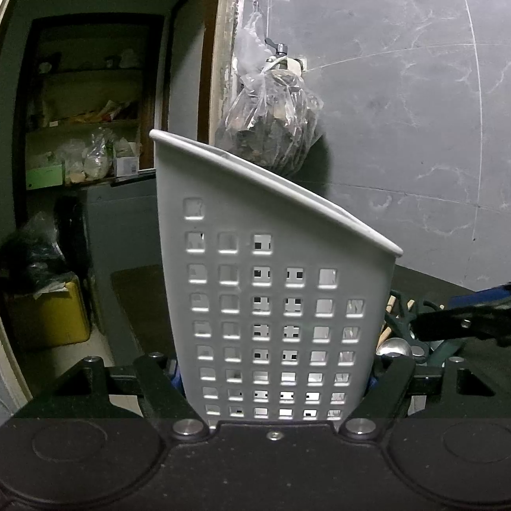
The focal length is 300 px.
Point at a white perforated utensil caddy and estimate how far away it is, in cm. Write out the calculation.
Pixel: (271, 307)
Edges: (163, 271), (379, 329)
Apparent size = √((379 - 163)² + (329 - 271)²) = 224 px
Real size ≈ 7.5 cm
Depth = focal length × real size / apparent size = 300 × 7.5 / 224 = 10.0 cm
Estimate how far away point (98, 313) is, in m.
1.19
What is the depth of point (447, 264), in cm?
46.5
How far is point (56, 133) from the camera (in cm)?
132.1
